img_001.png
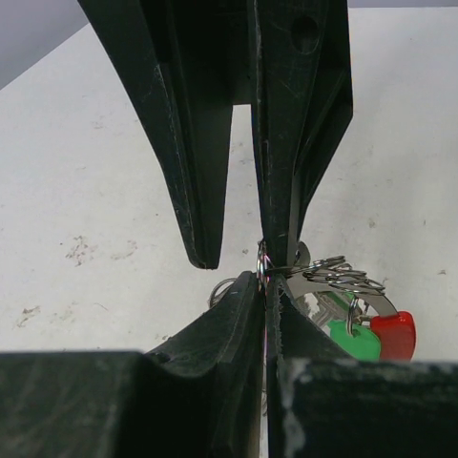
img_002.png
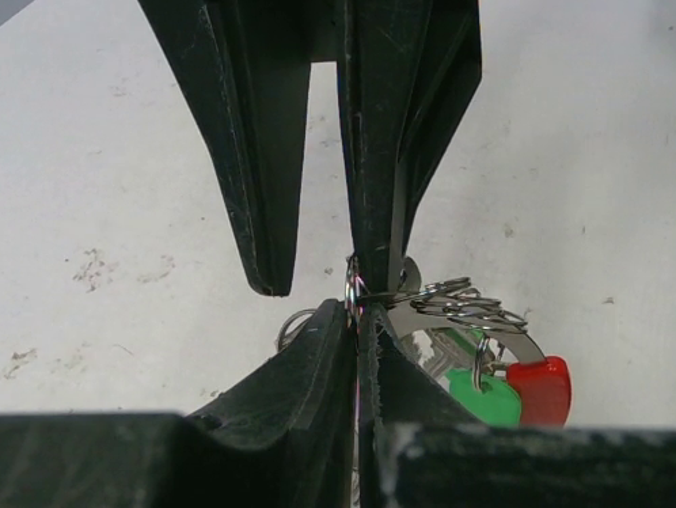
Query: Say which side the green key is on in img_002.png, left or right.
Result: Right
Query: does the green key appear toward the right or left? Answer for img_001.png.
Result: Right
